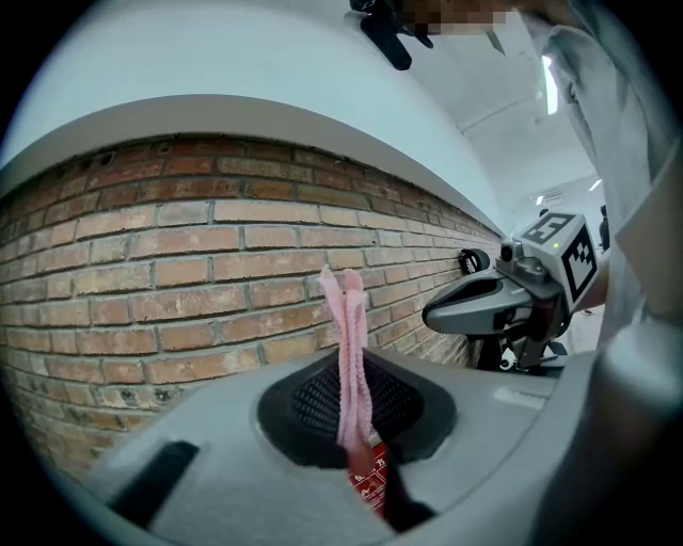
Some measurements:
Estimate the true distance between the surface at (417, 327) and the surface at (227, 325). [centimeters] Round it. 58
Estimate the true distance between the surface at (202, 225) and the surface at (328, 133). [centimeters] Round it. 34
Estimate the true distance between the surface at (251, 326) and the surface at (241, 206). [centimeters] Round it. 25
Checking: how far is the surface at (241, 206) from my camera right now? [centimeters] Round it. 29
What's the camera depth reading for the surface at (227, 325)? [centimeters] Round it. 26
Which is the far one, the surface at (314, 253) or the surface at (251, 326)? surface at (314, 253)
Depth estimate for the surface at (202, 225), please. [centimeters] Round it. 25
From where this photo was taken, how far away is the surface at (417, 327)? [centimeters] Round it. 55
